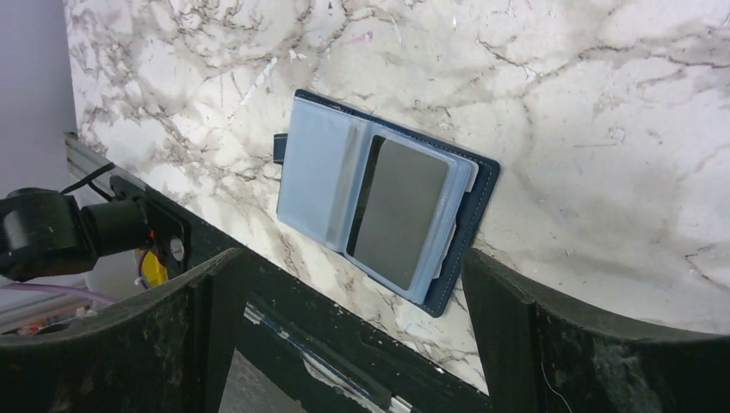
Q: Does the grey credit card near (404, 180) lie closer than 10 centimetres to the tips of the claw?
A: yep
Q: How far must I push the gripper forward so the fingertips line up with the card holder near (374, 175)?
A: 0.083 metres forward.
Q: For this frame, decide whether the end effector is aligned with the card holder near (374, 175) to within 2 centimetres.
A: nope
